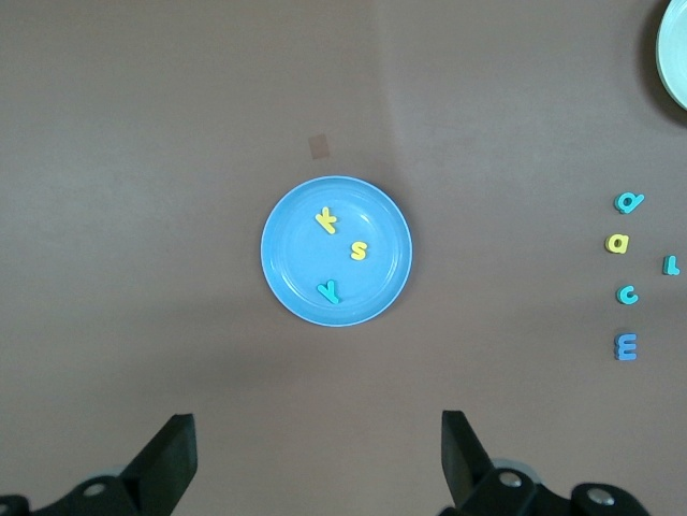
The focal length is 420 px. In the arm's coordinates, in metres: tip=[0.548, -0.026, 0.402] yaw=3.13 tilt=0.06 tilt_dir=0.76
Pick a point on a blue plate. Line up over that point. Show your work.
Blue plate: at (337, 273)
Where the gripper would land: (351, 270)
Offset right in the image ≈ -0.020 m
Offset up in the image ≈ -0.003 m
Image right, in the arm's axes = (cos(yaw), sin(yaw)) = (cos(3.13), sin(3.13)) = (-1.000, 0.012)
Image up, in the arm's axes = (-sin(yaw), cos(yaw)) = (-0.012, -1.000)
Move = offset right × image right + offset up × image up = -0.020 × (-1.000, 0.012) + (-0.003) × (-0.012, -1.000) = (0.020, 0.003) m
Target = tip + move = (0.548, -0.026) + (0.020, 0.003) = (0.568, -0.023) m
Length of the move = √(0.020² + 0.003²) = 0.02022 m
Lined up to begin with (within 0.02 m)? 0.02022 ≥ 0.02, so no
